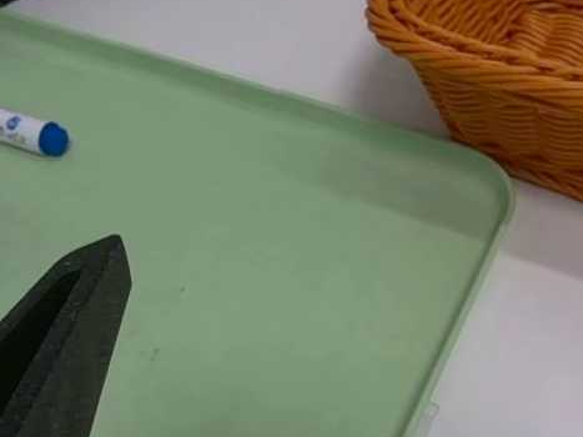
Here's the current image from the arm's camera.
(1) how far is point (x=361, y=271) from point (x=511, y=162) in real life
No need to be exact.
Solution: ~4 inches
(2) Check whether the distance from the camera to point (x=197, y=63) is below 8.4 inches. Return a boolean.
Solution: False
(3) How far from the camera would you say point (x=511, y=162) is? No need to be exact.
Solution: ~15 inches
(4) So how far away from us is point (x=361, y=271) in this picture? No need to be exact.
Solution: ~14 inches
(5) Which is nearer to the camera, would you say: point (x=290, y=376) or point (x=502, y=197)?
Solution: Point (x=290, y=376)
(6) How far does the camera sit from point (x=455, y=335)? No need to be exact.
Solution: ~12 inches
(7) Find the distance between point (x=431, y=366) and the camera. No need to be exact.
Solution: ~12 inches
